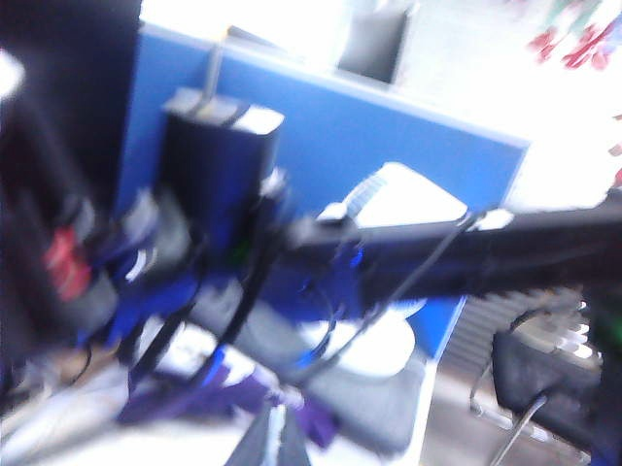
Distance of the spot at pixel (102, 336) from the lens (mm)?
Roughly 187 mm from the viewpoint.
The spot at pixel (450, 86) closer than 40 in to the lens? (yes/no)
no
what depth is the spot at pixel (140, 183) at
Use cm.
The camera is 77.3 cm from the spot at pixel (140, 183).
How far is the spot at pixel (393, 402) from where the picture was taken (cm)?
About 64.6 cm.
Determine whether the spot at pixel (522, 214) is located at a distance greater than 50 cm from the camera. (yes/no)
no
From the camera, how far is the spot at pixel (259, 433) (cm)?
I'd estimate 8.4 cm.
